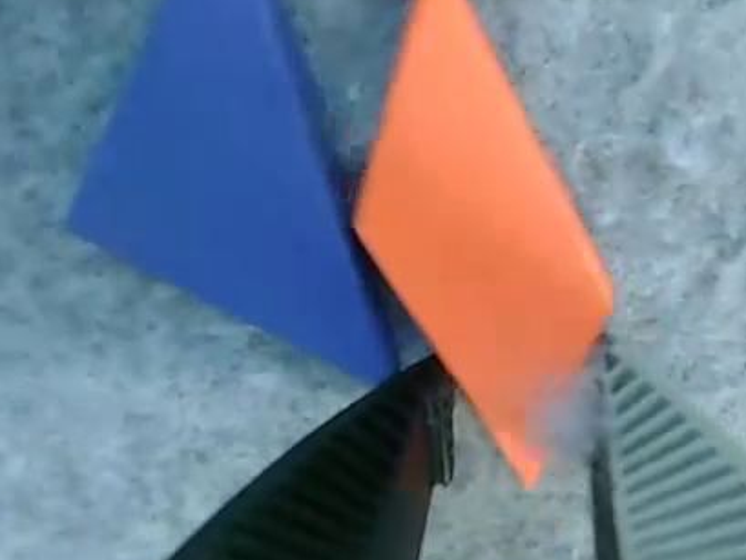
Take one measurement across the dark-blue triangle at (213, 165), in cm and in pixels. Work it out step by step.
True size ≈ 3.6 cm
Edge pixels: (67, 218), (325, 126)
Size in pixels = √((325 − 67)² + (218 − 126)²) = 274 px
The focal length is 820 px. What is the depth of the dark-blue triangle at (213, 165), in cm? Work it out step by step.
Distance = focal length × true size / size in pixels = 820 × 3.6 / 274 = 10.8 cm
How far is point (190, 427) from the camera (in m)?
0.129
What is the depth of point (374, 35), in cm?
10.4
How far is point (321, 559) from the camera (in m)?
0.089
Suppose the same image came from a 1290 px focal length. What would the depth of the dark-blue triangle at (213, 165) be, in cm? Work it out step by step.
Distance = focal length × true size / size in pixels = 1290 × 3.6 / 274 = 16.9 cm
